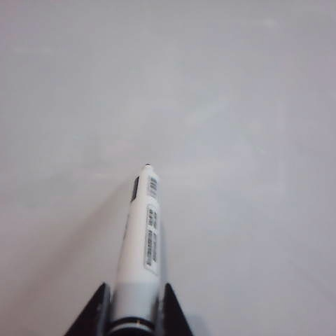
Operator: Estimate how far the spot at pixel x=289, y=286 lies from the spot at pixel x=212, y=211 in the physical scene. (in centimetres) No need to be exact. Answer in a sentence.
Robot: Measured point to point, the spot at pixel x=212, y=211 and the spot at pixel x=289, y=286 are 10 centimetres apart.
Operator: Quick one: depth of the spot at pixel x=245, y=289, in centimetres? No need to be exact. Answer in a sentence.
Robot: The distance from the camera to the spot at pixel x=245, y=289 is 30 centimetres.
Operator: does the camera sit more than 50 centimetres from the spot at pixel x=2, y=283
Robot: no
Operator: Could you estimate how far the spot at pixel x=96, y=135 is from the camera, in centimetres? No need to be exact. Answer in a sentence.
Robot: Measured from the camera, the spot at pixel x=96, y=135 is 28 centimetres away.
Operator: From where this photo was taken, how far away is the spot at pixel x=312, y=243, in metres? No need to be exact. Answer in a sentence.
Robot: The distance from the camera to the spot at pixel x=312, y=243 is 0.27 metres.
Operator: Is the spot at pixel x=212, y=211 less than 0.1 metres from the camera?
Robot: no
